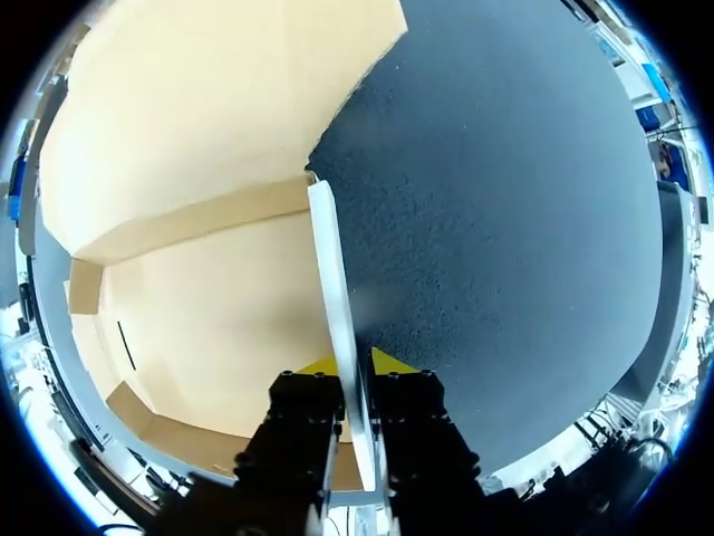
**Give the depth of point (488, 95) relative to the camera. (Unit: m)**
0.094 metres, roughly.

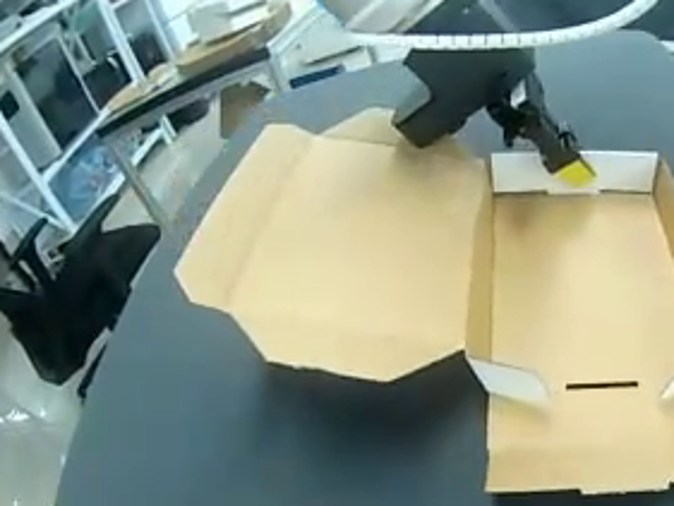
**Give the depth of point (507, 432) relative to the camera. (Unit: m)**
0.264 metres, roughly.

